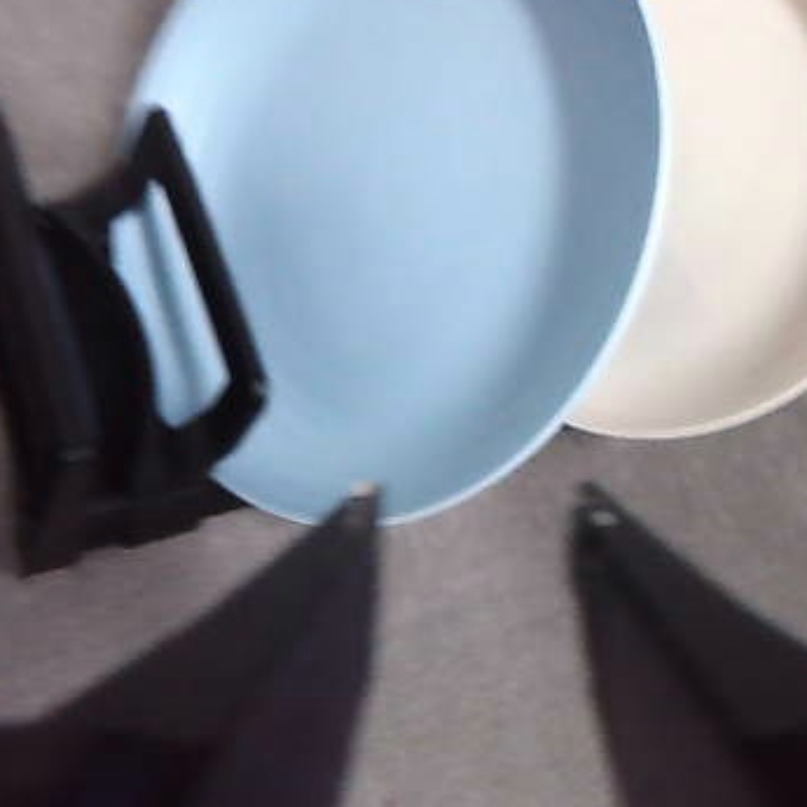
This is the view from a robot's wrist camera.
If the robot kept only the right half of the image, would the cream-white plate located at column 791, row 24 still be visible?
yes

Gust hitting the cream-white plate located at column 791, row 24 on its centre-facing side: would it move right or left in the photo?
right

